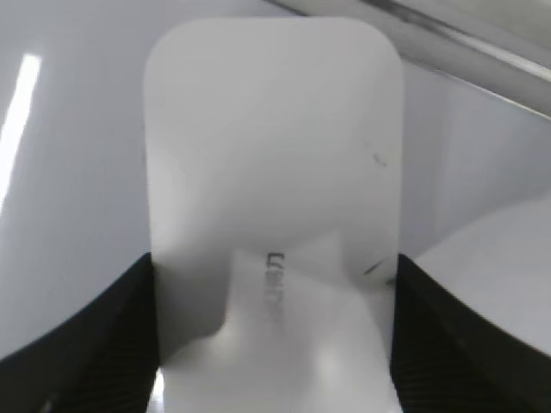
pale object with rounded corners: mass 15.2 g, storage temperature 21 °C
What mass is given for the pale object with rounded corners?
Its mass is given as 15.2 g.

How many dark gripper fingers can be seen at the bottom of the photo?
There are two dark gripper fingers.

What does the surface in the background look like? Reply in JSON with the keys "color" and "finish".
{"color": "grey", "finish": "smooth and slightly shiny"}

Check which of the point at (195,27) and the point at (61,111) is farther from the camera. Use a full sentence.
Measured from the camera, the farther of the point at (195,27) and the point at (61,111) is the point at (61,111).

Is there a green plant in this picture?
No, there isn't.

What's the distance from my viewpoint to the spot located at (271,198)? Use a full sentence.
The spot located at (271,198) is at a depth of 10.0 cm.

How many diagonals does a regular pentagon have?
A regular pentagon has five diagonals.

